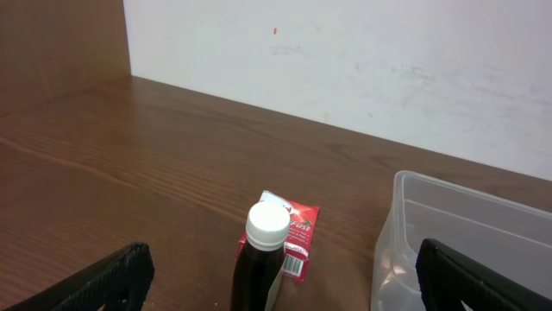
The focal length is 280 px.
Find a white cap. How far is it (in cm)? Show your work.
Position in the image: (267, 227)
Opposite edges: (262, 249), (272, 202)
Apparent size = √((272 - 262)² + (249 - 202)²) = 48 px
True size ≈ 3.4 cm
Distance = focal length × true size / apparent size = 280 × 3.4 / 48 = 19.8 cm
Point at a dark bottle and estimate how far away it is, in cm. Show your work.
Position in the image: (260, 263)
Opposite edges: (240, 254), (283, 261)
Apparent size = √((283 - 240)² + (261 - 254)²) = 44 px
True size ≈ 3.2 cm
Distance = focal length × true size / apparent size = 280 × 3.2 / 44 = 20.4 cm
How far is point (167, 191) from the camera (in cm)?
36.6
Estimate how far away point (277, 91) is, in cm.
62.5
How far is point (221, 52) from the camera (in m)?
0.622
